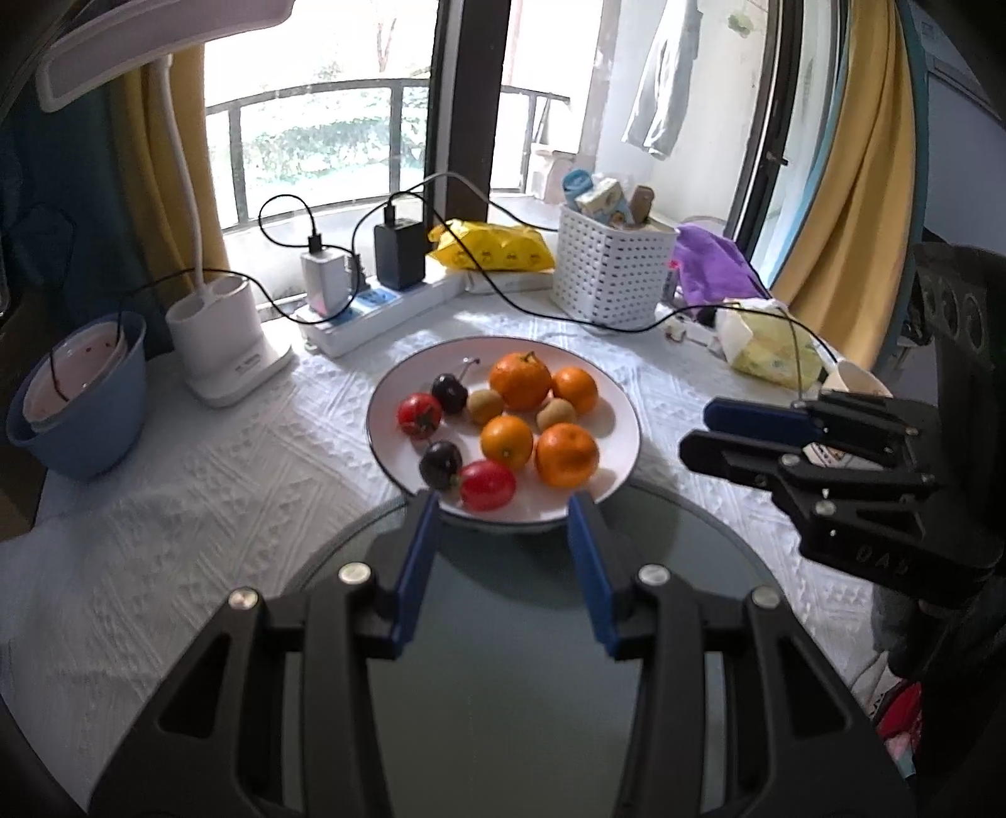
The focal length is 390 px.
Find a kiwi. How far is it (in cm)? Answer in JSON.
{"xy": [557, 410], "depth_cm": 25.0}
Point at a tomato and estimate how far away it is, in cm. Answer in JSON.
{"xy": [487, 484], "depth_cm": 19.9}
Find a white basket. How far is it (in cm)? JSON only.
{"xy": [609, 279], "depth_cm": 33.9}
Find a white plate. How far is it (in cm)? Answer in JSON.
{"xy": [424, 365], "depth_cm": 28.5}
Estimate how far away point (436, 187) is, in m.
0.439
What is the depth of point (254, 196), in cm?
129.9
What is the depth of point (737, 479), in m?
0.124
